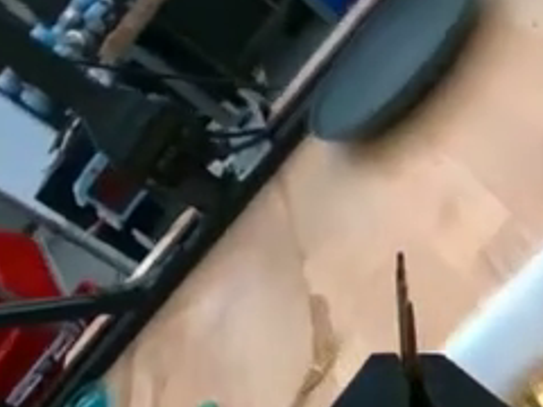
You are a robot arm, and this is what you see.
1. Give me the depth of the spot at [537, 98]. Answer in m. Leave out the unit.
0.442
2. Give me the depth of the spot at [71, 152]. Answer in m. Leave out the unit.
2.786
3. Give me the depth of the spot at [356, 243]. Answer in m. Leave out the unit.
0.523
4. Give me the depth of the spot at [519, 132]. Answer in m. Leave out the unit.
0.435
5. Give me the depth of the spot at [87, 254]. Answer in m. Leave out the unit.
2.279
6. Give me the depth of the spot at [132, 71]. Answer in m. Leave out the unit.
2.841
